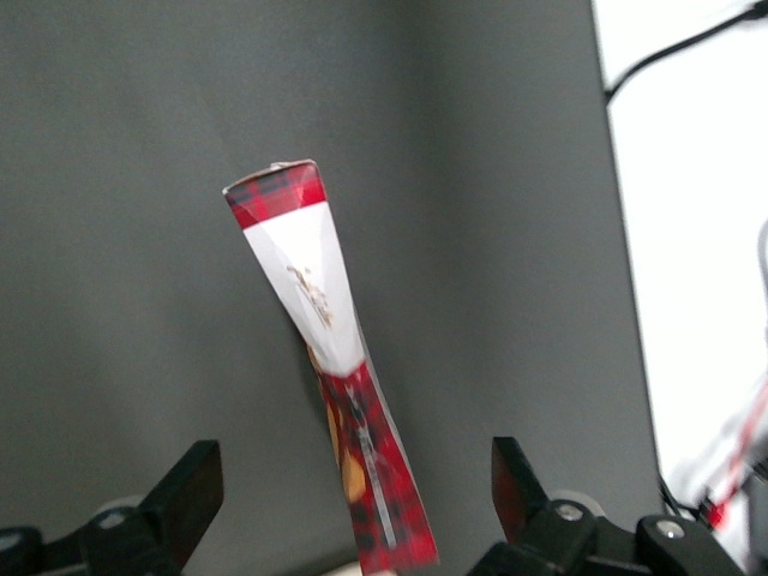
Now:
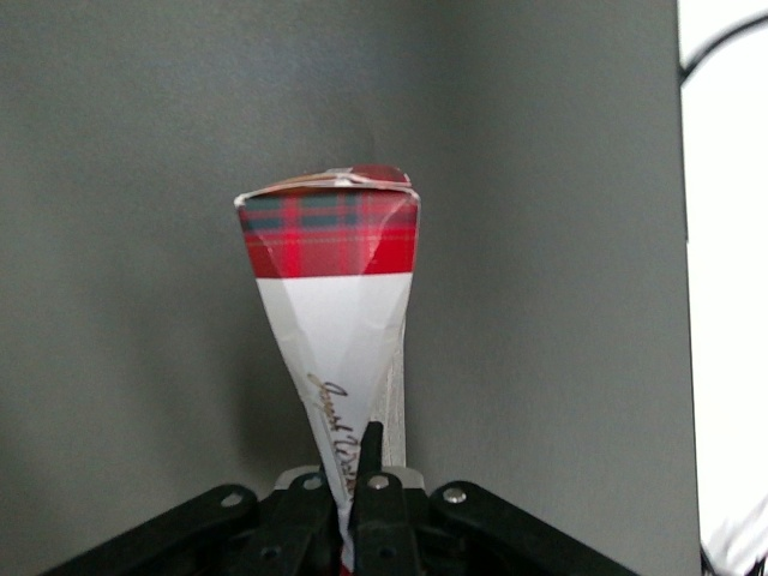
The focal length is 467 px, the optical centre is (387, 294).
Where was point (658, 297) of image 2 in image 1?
[604, 271]
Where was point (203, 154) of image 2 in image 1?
[253, 170]
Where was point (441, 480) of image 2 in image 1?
[434, 419]
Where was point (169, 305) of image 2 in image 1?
[229, 278]
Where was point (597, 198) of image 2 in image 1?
[547, 195]
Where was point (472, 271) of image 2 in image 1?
[451, 252]
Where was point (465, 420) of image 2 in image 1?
[451, 370]
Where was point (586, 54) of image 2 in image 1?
[532, 88]
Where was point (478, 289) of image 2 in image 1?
[457, 266]
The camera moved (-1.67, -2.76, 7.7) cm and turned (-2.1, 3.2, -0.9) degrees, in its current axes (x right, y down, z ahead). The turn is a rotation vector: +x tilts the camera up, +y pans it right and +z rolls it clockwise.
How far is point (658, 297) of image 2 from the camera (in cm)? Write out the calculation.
Same point in image 1: (604, 271)
Lens distortion: small
Corrected for the turn = (604, 271) rotated by (2.1, -3.2, 0.9) degrees = (574, 258)
Shift in x = 574 − 658 = -84 px
Pixels from centre = 574 − 387 = 187 px
Depth = (focal length × move right − pixels from centre × move ahead) ÷ shift = (467 × (-1.67) − 187 × 7.7) ÷ (-84) = (-779.89 − 1439.9) ÷ (-84) = -2219.79 ÷ (-84) = 26.4 cm
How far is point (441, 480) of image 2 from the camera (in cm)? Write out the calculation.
Same point in image 1: (434, 419)
Lens distortion: small
Corrected for the turn = (434, 419) rotated by (2.1, -3.2, 0.9) degrees = (406, 401)
Shift in y = 401 − 480 = -79 px
Pixels from centre = 401 − 294 = 107 px
Depth = (focal length × move down − pixels from centre × move ahead) ÷ shift = (467 × (-2.76) − 107 × 7.7) ÷ (-79) = (-1288.92 − 823.9) ÷ (-79) = -2112.82 ÷ (-79) = 26.7 cm
